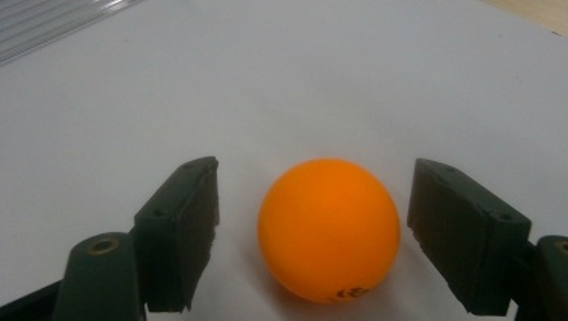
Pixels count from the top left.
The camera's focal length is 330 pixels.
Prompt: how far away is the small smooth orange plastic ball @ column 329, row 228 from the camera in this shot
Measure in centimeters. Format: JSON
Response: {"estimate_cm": 8.1}

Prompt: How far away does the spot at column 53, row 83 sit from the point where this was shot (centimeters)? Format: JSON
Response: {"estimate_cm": 16.1}

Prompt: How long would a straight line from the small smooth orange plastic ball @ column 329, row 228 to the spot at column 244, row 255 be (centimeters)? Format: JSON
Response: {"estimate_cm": 4.5}

